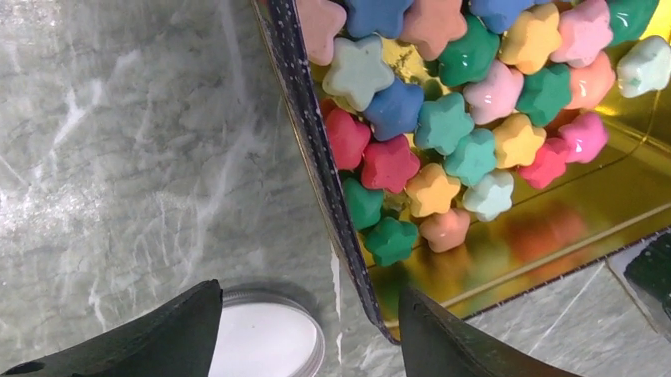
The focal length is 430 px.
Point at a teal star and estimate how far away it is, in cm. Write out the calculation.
Pixel: (446, 124)
Edges: (415, 135), (470, 116)
Apparent span = √((470 − 415)² + (135 − 116)²) = 58 px
Actual span ≈ 2.2 cm
Depth = focal length × actual span ÷ apparent span = 430 × 2.2 ÷ 58 = 16.3 cm
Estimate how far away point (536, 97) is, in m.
0.17
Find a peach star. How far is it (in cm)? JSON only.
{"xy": [531, 42], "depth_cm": 15.2}
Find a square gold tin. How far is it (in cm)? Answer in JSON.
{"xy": [670, 167], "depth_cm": 19.4}
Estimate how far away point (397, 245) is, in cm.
18.6
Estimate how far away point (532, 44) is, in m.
0.15
